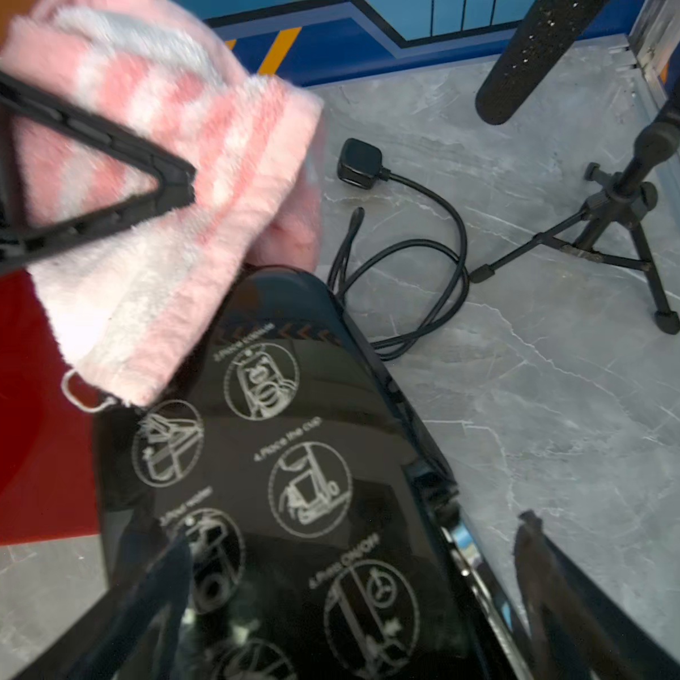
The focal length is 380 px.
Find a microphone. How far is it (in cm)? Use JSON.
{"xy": [567, 24], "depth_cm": 26.1}
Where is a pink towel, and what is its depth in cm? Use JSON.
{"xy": [129, 58], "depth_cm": 13.9}
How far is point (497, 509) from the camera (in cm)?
30.9
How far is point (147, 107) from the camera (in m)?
0.143
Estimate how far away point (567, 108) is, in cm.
43.9
